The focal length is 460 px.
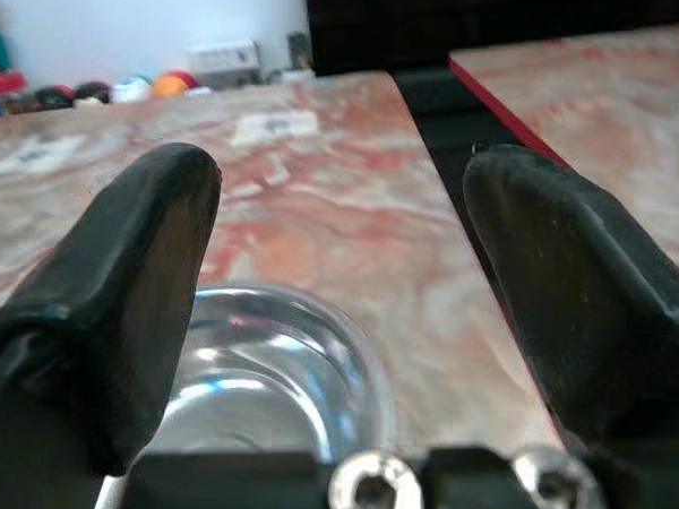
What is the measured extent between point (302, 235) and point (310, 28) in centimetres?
78.1

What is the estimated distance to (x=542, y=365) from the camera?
74 mm

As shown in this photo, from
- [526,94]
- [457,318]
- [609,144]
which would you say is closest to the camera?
[457,318]

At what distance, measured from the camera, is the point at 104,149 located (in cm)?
52.7

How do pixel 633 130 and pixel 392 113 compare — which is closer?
pixel 633 130

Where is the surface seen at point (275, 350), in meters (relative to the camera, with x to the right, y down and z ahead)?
(-0.029, 0.043, 0.204)

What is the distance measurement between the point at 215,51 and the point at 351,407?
110.0 cm

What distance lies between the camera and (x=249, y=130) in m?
0.532

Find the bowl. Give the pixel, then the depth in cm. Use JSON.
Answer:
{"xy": [266, 371], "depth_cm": 21.0}

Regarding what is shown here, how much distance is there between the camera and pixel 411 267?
287mm

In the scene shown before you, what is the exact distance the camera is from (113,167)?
18.79 inches

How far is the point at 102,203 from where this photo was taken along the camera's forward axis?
0.064 meters

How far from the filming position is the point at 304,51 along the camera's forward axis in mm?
1116

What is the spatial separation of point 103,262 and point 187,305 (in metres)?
0.028

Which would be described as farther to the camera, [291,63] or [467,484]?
[291,63]

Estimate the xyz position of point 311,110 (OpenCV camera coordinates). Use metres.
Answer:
(-0.036, -0.185, 0.575)

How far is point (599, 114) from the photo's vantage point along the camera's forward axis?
1.436 feet

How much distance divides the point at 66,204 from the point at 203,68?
0.811 m
